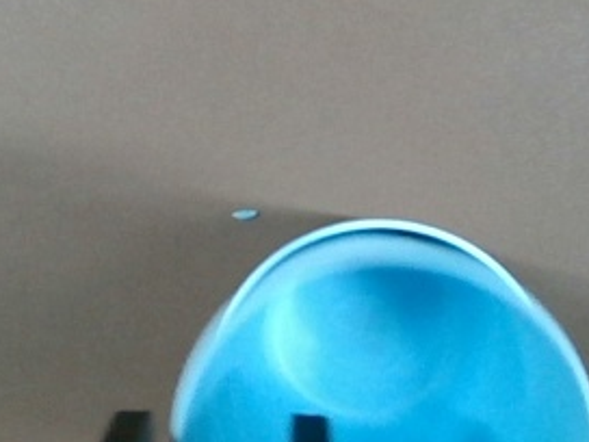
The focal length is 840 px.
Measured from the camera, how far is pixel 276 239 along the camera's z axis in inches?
10.37

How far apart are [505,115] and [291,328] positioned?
3.60 inches

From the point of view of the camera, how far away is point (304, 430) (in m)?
0.156

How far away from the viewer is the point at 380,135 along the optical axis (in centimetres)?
25.8

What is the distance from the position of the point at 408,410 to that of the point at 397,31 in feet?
0.372

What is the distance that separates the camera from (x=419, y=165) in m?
0.258

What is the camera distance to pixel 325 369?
25.7cm

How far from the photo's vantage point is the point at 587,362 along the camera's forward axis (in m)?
0.264

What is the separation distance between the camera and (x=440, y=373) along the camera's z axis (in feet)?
0.829

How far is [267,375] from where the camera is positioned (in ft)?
0.818

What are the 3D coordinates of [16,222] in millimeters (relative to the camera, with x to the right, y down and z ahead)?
(-90, 0, 268)

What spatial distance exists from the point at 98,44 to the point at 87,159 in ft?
0.119

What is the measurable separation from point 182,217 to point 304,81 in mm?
57

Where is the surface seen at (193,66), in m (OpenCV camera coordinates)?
(-0.031, -0.048, 0.258)

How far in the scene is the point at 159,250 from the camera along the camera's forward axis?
0.266 meters

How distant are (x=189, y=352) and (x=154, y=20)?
0.105 meters

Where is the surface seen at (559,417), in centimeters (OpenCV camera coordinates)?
(6.0, 4.4, 19.5)

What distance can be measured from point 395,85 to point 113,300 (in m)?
0.112
